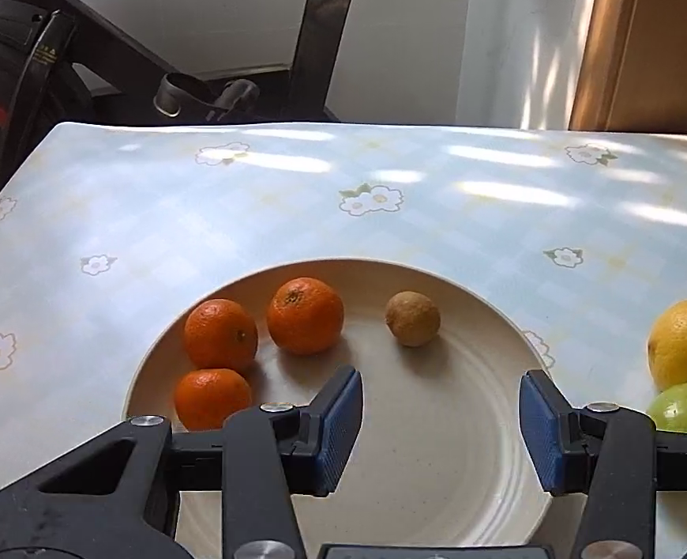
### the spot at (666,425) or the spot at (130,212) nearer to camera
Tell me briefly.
Pretty sure it's the spot at (666,425).

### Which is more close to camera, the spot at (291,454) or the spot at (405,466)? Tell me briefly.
The nearer one is the spot at (291,454).

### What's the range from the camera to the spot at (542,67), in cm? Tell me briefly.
Estimated at 69.4 cm.

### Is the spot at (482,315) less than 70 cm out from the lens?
yes

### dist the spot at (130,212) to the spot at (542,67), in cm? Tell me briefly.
That's roughly 55.1 cm.

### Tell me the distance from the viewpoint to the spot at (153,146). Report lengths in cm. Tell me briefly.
It's 48.4 cm away.

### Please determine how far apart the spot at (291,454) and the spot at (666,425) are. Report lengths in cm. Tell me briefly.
Looks like 19.6 cm.

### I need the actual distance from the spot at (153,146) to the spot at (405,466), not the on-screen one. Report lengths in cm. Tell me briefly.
Approximately 35.8 cm.

